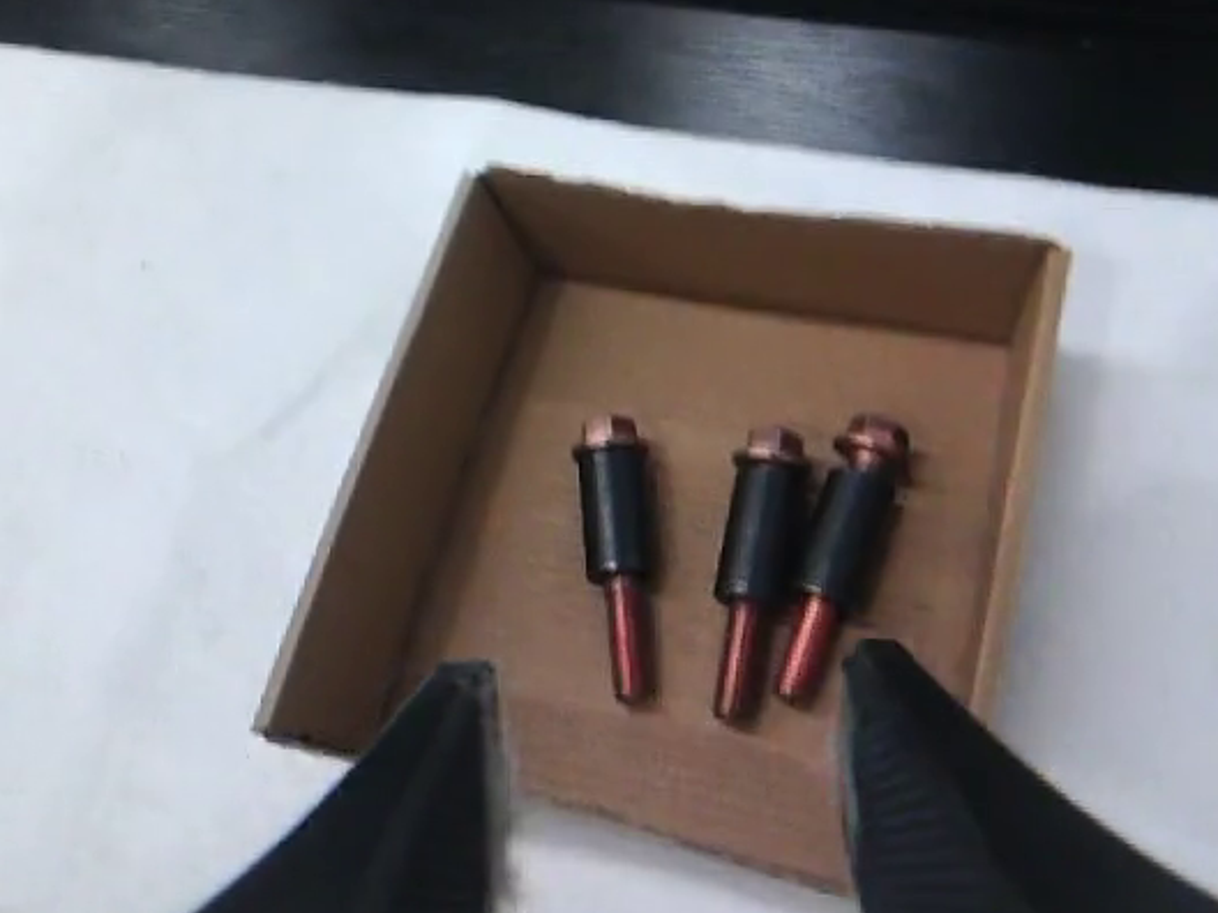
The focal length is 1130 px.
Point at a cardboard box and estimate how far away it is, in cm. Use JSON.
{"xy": [575, 300], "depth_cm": 33.3}
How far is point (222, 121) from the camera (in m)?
0.38
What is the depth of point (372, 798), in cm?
8.8
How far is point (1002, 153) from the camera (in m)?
0.33
